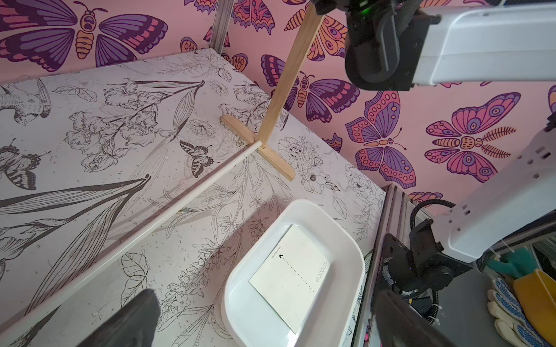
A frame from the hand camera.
> I'd like the distance from the camera to the spot at pixel x=214, y=228. Report lengths in cm. Leave out the unit.
37.8
> Estimate the camera's range to the spot at pixel x=60, y=303. Report lengths in cm. Leave out the unit.
24.2
> Find the depth of the spot at pixel x=246, y=236. Report lengths in cm. Leave out the unit.
39.6
> which of the spot at pixel x=160, y=11 and the spot at pixel x=514, y=3 does the camera see from farther away
spot at pixel x=160, y=11
> depth from camera for the spot at pixel x=392, y=209
Report lengths in cm. Leave out the unit.
62.8
> How distant is the spot at pixel x=392, y=209 from the spot at pixel x=514, y=3? Report lengths in cm. Leave out the unit.
49.9
